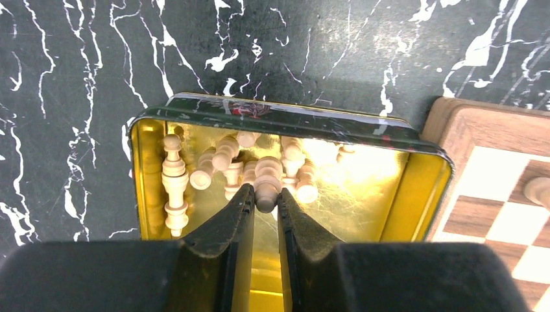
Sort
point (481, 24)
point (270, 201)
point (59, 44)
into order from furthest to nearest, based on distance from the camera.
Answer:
point (59, 44)
point (481, 24)
point (270, 201)

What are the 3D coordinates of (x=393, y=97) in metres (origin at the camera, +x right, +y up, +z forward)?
(0.080, 0.039, 0.181)

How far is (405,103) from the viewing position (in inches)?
7.14

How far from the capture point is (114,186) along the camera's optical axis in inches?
8.79

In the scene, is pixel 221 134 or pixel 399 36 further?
pixel 221 134

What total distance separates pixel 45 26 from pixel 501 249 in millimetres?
339

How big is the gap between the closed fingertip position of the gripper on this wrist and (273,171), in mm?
15

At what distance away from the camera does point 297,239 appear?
0.255 feet

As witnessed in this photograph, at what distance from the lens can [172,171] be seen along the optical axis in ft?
0.62

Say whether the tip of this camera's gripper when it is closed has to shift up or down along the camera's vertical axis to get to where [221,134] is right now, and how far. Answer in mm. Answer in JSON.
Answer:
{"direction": "up", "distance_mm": 34}

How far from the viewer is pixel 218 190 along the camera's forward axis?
21.2 cm

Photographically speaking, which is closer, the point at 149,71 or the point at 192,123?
the point at 192,123

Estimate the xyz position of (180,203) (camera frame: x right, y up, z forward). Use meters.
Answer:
(-0.066, -0.033, 0.206)

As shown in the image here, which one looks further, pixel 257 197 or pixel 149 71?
pixel 149 71

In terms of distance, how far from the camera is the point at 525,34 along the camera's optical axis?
0.528 ft

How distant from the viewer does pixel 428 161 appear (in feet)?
0.53

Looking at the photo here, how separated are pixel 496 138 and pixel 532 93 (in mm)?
45

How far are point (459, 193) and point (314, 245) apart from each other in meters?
0.15

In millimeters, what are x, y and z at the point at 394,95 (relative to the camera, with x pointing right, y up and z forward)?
(80, 40, 180)

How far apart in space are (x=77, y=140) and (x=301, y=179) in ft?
0.56

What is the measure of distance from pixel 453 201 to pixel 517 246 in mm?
61

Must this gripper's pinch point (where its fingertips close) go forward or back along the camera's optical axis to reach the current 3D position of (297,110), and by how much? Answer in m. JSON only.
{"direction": "forward", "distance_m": 0.024}

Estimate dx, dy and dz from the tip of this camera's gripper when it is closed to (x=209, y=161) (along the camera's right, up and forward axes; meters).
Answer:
(-0.036, 0.016, 0.032)

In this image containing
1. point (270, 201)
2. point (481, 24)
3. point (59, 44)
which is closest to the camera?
point (270, 201)

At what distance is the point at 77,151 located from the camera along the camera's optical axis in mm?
213

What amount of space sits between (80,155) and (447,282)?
24.7 cm

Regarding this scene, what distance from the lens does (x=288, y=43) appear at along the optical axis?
172mm
